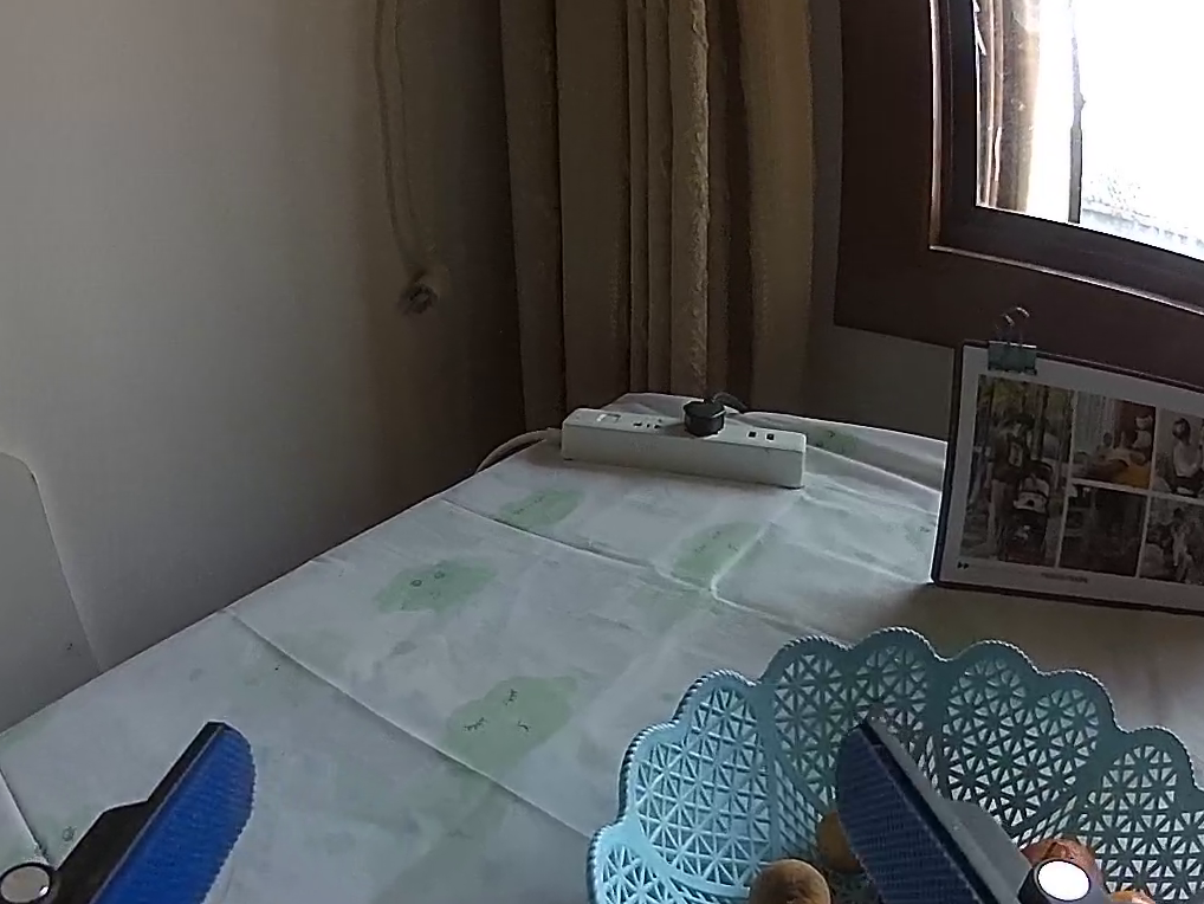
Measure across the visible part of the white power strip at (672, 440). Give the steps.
Physical size ≈ 18.4 cm
Edge pixels: (562, 427), (804, 457)
Size in pixels = √((804 - 562)² + (457 - 427)²) = 244 px
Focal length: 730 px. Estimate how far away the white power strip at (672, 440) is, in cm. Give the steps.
Depth = focal length × physical size / size in pixels = 730 × 18.4 / 244 = 55.0 cm
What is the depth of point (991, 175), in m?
0.767
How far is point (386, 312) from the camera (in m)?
0.773
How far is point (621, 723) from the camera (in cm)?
29.7
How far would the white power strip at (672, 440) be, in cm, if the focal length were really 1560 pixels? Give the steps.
Depth = focal length × physical size / size in pixels = 1560 × 18.4 / 244 = 117.6 cm
